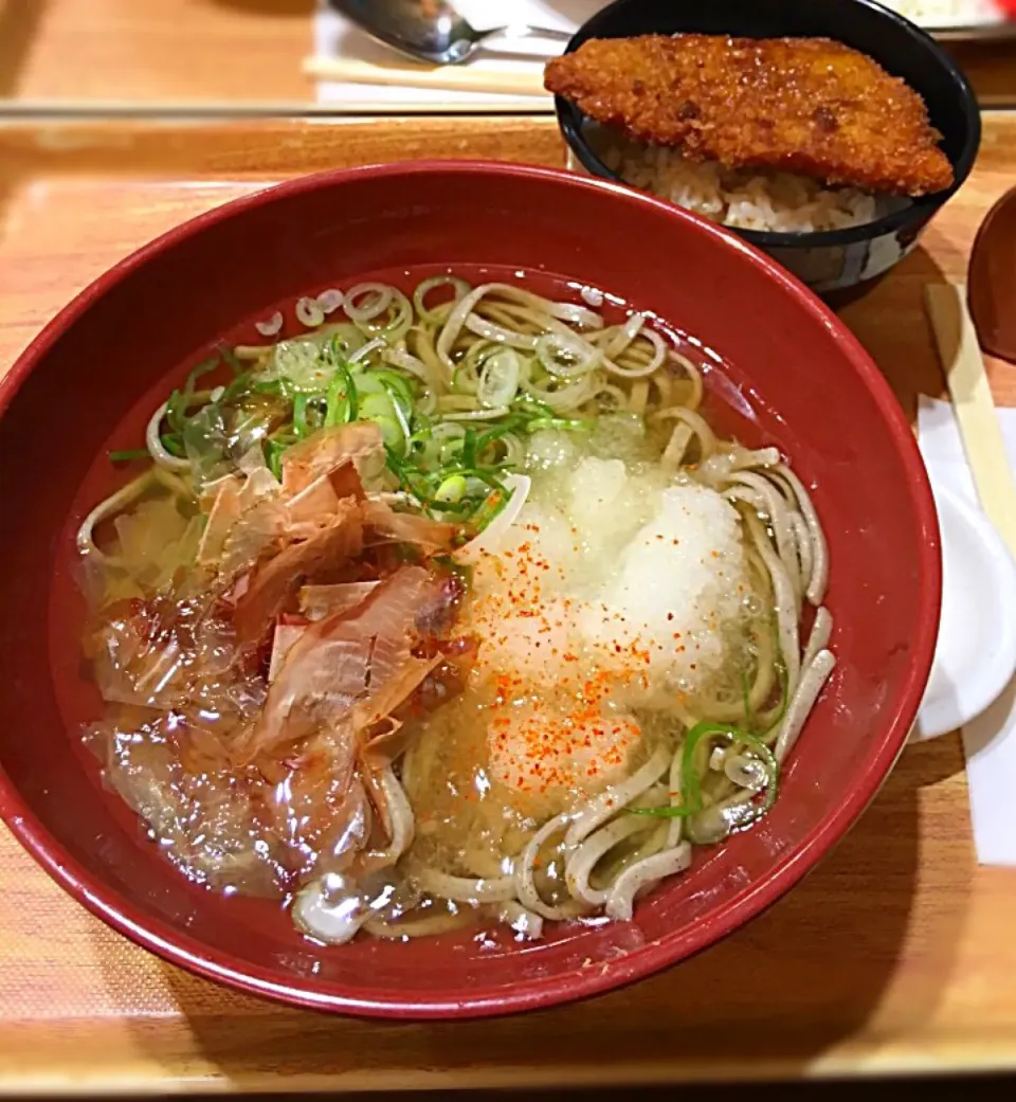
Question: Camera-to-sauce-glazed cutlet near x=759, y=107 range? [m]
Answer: Around 0.467 m.

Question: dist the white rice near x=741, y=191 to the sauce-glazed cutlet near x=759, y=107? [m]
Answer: Around 0.025 m.

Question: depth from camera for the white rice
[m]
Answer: Around 0.480 m.

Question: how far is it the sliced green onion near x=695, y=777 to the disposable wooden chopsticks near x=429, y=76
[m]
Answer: Around 0.256 m.

